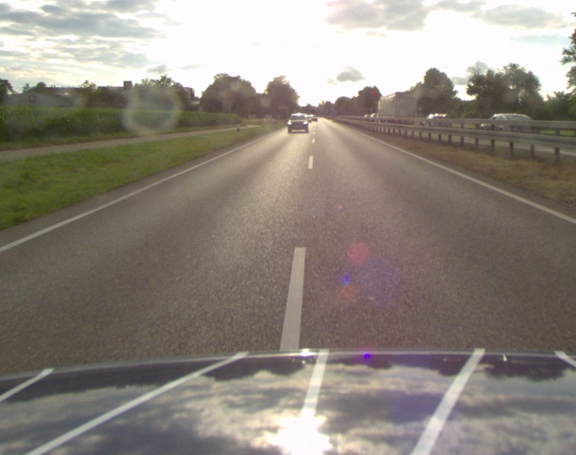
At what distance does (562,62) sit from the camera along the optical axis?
101 ft

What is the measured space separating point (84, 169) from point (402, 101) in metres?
41.8

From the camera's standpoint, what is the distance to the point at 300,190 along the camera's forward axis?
1028 cm

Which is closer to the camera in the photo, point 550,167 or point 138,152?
point 550,167

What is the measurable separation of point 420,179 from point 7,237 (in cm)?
827

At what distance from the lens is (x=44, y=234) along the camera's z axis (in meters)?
7.20

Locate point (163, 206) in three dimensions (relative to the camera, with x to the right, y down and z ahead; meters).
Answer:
(-2.28, -0.45, 8.96)

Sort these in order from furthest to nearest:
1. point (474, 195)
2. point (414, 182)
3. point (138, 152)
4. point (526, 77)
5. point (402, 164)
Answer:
point (526, 77) > point (138, 152) > point (402, 164) > point (414, 182) > point (474, 195)

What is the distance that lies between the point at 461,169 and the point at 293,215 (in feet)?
21.7

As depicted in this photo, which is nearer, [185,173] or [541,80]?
[185,173]

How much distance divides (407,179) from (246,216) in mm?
4931

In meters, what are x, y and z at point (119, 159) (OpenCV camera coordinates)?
(-6.55, -2.74, 18.50)

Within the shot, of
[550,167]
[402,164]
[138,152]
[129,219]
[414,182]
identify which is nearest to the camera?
[129,219]

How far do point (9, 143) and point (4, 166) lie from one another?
8331 millimetres

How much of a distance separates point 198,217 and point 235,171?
6.10 m

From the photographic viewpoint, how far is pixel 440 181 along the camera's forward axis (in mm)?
10423

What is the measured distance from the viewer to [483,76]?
160 ft

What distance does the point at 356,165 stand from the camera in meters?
14.1

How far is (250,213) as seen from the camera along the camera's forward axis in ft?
26.4

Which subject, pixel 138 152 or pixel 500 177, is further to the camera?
pixel 138 152

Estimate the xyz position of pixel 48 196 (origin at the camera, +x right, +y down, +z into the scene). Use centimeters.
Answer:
(-544, -80, 1111)

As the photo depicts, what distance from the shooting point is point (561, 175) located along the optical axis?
10651 millimetres

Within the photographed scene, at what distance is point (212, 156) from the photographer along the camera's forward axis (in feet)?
61.3
